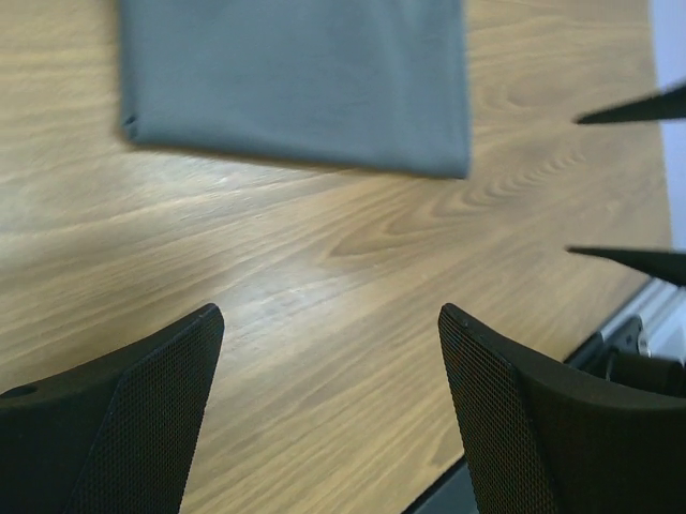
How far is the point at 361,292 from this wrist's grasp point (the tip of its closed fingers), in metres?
0.110

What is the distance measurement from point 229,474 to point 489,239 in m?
0.249

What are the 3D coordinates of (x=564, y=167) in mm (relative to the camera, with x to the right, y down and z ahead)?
(215, -93, 409)

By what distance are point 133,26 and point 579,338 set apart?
0.456 metres

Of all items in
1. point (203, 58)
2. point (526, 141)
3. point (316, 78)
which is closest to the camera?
point (203, 58)

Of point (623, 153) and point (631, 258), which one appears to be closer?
point (631, 258)

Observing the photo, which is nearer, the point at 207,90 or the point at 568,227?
the point at 207,90

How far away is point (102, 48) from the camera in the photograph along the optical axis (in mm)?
174

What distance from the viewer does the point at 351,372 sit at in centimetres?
25.5

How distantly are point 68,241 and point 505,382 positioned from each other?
0.555ft

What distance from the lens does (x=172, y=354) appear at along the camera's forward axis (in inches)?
4.28

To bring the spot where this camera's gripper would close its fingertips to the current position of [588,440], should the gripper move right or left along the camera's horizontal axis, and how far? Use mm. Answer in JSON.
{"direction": "right", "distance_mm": 40}

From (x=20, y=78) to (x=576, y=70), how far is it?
1.516ft

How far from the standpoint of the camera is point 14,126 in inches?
6.18

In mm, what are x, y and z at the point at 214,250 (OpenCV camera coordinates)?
(-64, -6, 204)

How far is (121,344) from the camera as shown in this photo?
17.9 cm

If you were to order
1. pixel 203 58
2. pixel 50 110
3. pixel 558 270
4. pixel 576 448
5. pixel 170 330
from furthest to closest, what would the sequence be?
pixel 558 270, pixel 203 58, pixel 50 110, pixel 170 330, pixel 576 448

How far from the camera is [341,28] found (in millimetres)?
232

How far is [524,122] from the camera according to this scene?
0.366m

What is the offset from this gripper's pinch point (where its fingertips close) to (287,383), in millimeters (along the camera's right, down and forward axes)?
(-25, 48, 79)

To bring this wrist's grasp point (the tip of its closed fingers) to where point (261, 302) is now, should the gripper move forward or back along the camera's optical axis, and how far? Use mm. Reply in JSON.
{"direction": "forward", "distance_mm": 69}

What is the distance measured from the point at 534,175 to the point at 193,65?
0.305 m

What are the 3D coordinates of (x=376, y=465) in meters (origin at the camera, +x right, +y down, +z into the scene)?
(0.020, 0.130, 0.267)

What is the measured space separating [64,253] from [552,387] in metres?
0.178

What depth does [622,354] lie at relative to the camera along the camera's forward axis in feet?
1.457

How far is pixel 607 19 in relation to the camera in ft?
1.522

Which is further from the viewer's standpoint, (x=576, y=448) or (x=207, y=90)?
(x=207, y=90)
